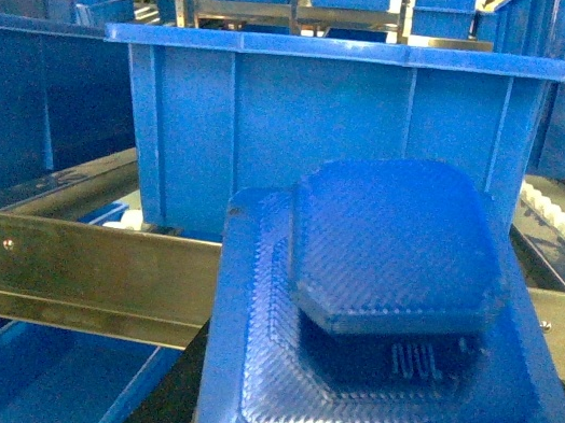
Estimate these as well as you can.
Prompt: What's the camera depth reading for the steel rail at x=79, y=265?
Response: 35.6 centimeters

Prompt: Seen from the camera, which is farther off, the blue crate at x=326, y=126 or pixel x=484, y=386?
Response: the blue crate at x=326, y=126

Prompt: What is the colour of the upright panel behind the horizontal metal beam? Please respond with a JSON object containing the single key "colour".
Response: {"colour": "blue"}

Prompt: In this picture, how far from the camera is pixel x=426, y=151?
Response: 32.0 centimeters

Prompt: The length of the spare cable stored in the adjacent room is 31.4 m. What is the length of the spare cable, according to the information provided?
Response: The spare cable is 31.4 m long.

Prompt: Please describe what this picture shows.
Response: The picture shows a blue, block-shaped object in the foreground, in front of a metal framework with large blue panels or containers behind it.

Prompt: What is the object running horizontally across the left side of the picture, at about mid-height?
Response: A metal beam

